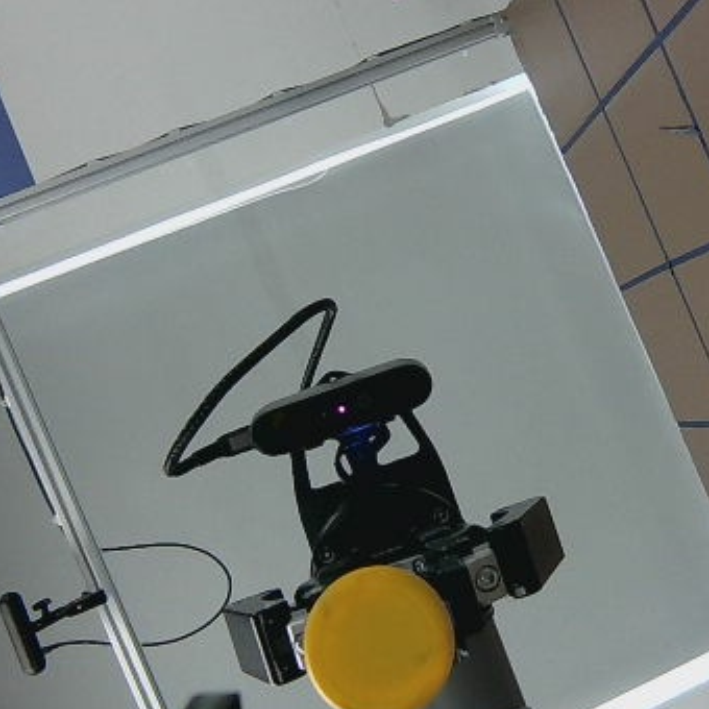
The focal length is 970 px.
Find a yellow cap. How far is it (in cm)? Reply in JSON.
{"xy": [378, 628], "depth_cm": 24.8}
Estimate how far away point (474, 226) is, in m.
2.570
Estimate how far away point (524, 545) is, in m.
0.358
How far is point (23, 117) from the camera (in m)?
2.477
